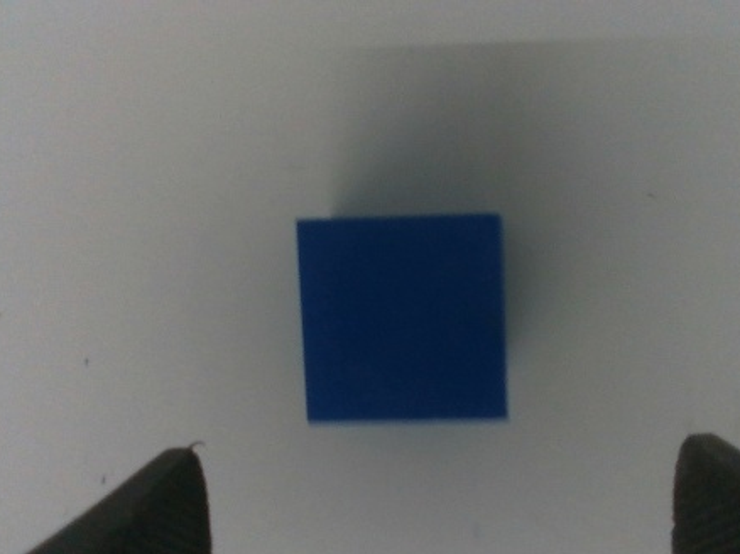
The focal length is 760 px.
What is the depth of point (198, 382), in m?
0.243
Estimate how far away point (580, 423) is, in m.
0.238
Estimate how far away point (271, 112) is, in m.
0.234
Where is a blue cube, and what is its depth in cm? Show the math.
Location: (401, 318)
Edges: (399, 217), (406, 422)
Size in the image = √((406 - 399)² + (422 - 217)²) = 205 px
Physical size ≈ 5.0 cm
Distance = focal length · physical size / size in the image = 760 · 5.0 / 205 = 18.5 cm
